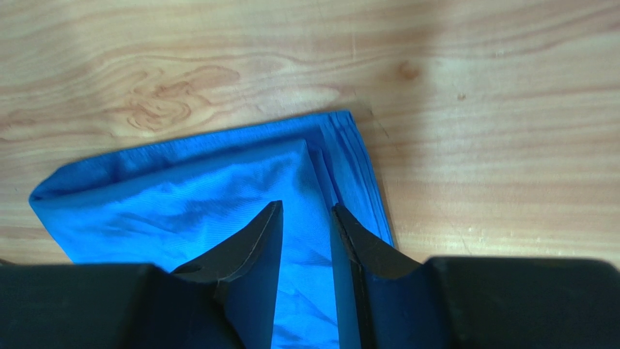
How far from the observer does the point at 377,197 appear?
0.163m

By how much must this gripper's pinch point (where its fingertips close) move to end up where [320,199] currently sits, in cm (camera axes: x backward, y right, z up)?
(-2.2, 0.9, 0.3)

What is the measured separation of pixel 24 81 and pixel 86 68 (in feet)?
0.177

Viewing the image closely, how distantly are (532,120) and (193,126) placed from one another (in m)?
0.166

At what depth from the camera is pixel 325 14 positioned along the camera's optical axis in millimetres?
132

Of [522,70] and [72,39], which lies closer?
[522,70]

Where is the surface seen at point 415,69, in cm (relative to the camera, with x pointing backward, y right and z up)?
(-13.3, 4.7, 4.4)

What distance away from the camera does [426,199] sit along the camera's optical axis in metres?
0.161

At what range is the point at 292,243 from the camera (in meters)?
0.195

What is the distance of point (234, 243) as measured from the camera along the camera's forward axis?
9.5 cm

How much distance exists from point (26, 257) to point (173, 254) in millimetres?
192

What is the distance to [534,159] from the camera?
0.137 m

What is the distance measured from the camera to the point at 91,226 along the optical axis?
0.736 feet

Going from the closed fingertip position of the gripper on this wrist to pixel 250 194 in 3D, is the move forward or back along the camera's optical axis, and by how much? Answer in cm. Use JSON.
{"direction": "forward", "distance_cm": 3.1}

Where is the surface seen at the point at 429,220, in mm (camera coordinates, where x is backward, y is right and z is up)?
(-166, 66, -25)

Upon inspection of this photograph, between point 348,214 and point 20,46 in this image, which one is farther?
point 20,46

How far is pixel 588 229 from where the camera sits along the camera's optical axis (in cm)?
14.6

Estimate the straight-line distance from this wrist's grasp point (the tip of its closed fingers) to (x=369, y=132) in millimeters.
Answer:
49

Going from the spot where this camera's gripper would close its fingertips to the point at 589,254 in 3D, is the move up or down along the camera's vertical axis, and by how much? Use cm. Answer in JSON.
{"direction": "down", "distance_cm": 2.3}

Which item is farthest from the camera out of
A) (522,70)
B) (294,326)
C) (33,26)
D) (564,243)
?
(294,326)

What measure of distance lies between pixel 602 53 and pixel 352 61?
91 mm

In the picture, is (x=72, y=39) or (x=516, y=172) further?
(x=72, y=39)

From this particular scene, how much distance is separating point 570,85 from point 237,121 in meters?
0.148

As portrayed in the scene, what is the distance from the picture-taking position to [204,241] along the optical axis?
215 mm

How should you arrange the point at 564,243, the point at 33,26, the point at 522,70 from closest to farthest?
the point at 522,70
the point at 564,243
the point at 33,26

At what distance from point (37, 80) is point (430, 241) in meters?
0.254

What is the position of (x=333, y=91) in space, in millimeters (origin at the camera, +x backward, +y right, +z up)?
(-147, 13, 38)
